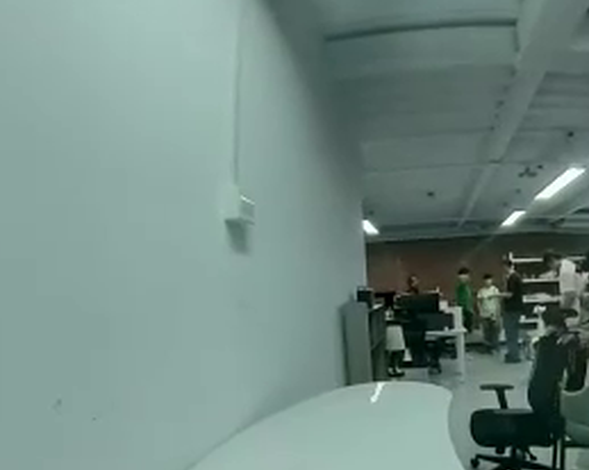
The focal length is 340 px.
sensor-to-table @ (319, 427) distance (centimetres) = 78.7
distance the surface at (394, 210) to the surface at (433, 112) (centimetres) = 175.7
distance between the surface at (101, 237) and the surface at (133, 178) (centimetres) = 13.2
